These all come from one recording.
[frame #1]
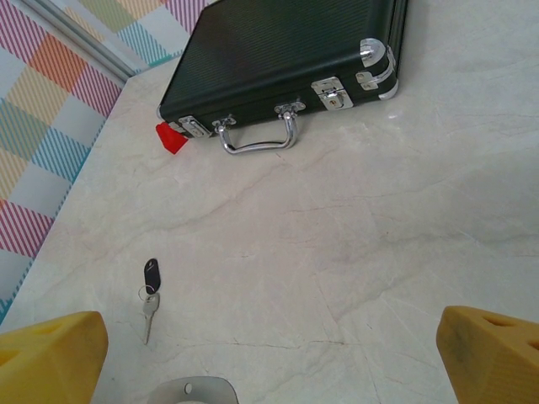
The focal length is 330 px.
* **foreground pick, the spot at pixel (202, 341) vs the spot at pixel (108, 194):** spot at pixel (202, 341)
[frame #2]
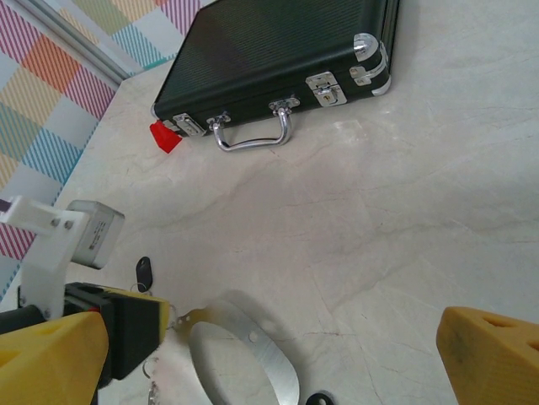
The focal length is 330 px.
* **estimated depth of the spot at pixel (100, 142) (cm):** 66.2
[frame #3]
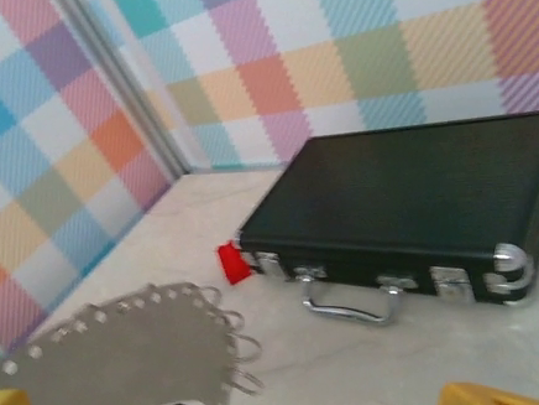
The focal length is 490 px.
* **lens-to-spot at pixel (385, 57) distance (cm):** 60.9
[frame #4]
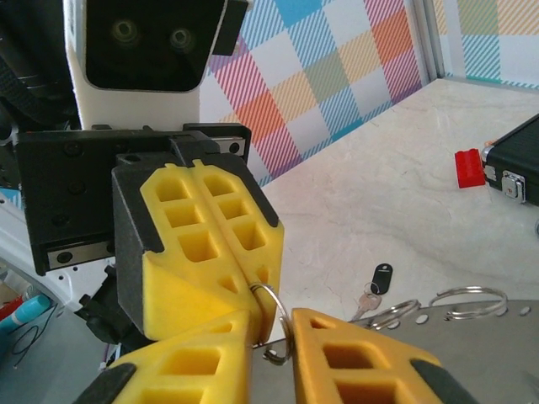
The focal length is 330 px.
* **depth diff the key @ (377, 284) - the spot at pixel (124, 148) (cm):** 29.1
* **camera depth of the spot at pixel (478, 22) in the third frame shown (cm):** 53.1
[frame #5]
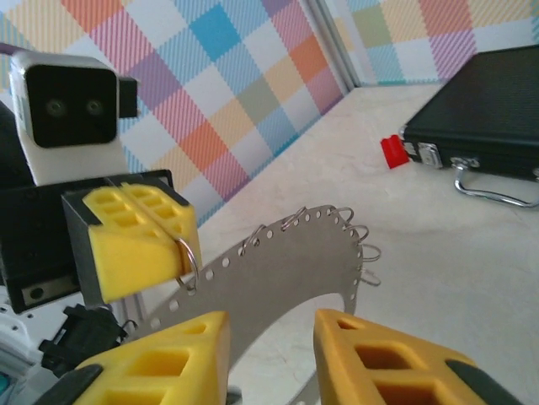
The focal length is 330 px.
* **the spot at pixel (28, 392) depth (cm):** 61.9
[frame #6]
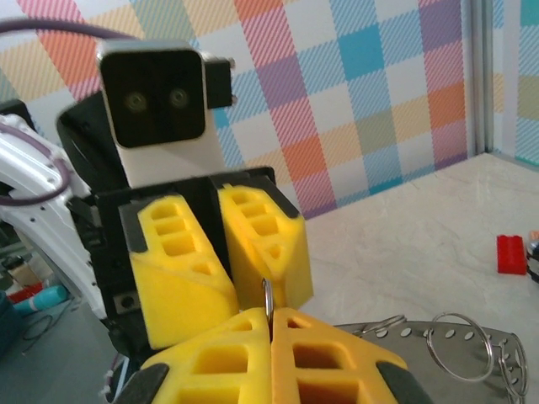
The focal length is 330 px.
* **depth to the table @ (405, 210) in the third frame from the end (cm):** 49.1
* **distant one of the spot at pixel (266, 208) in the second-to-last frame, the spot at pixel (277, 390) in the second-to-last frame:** spot at pixel (266, 208) in the second-to-last frame
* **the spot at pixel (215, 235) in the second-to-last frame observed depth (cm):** 68.9
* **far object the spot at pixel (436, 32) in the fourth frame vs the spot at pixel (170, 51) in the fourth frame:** spot at pixel (436, 32) in the fourth frame
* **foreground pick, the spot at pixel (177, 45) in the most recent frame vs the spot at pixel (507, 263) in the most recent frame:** spot at pixel (177, 45) in the most recent frame
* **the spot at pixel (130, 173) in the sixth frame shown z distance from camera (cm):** 15.9
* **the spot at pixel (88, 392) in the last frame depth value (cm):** 52.2
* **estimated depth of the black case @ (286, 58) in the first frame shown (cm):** 31.5
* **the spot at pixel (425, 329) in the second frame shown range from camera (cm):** 20.8
